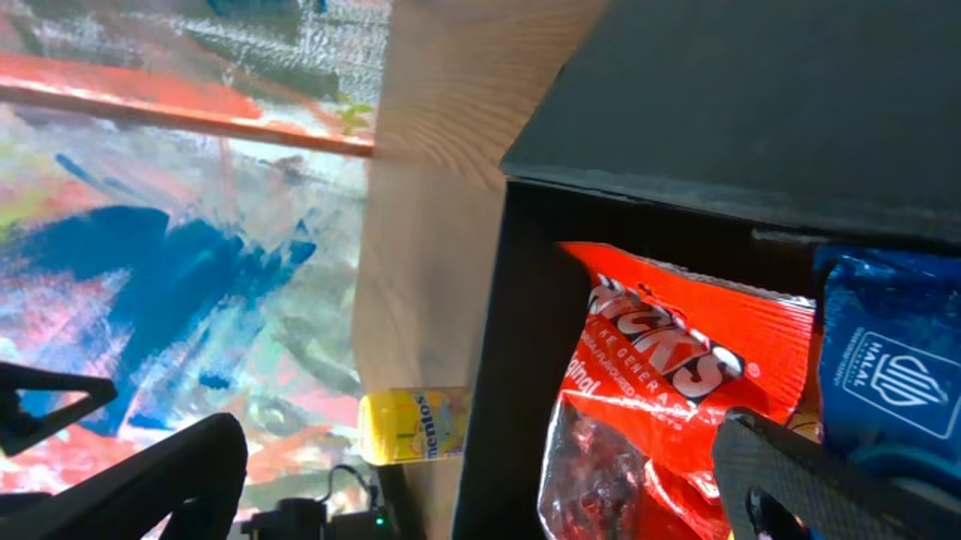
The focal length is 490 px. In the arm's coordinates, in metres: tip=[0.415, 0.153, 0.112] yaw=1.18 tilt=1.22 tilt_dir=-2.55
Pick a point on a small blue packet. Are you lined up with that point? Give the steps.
Small blue packet: pixel (889, 368)
Where the gripper would land if lowered straight down: (747, 417)
Error right in the image: about 0.038 m
Error up in the image: about 0.017 m
Image right, in the arm's axes = (cos(yaw), sin(yaw)) = (cos(1.18), sin(1.18)) = (0.381, 0.925)
Image up, in the arm's axes = (-sin(yaw), cos(yaw)) = (-0.925, 0.381)
Move = error right * image right + error up * image up = 0.038 * (0.381, 0.925) + 0.017 * (-0.925, 0.381) = (-0.001, 0.042) m
New position = tip + move = (0.415, 0.153) + (-0.001, 0.042) = (0.414, 0.195) m
Length of the move = sqrt((-0.001)^2 + 0.042^2) = 0.042 m
Lined up (within 0.02 m)? 0.042 >= 0.02, so no
